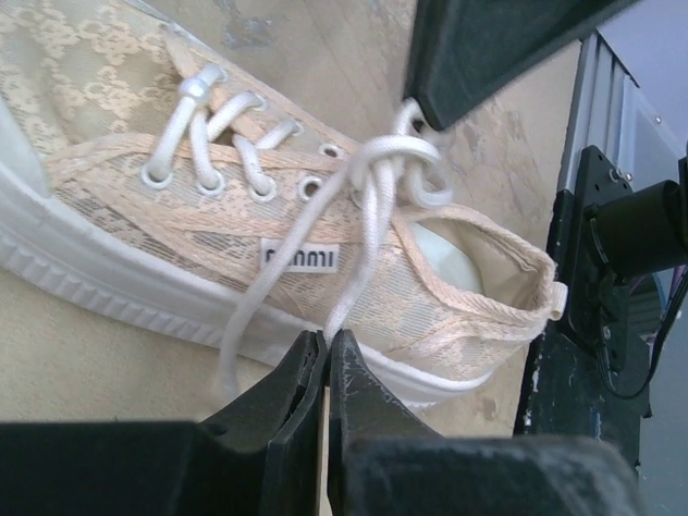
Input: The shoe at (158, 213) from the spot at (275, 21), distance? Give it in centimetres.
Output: ~16.9 cm
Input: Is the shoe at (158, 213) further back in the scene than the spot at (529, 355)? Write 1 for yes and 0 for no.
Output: 0
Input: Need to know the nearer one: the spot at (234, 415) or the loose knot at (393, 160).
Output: The spot at (234, 415)
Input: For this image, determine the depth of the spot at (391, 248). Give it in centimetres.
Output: ~15.5 cm
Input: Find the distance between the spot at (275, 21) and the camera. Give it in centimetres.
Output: ~25.7 cm
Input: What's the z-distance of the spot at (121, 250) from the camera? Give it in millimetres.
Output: ~131 mm
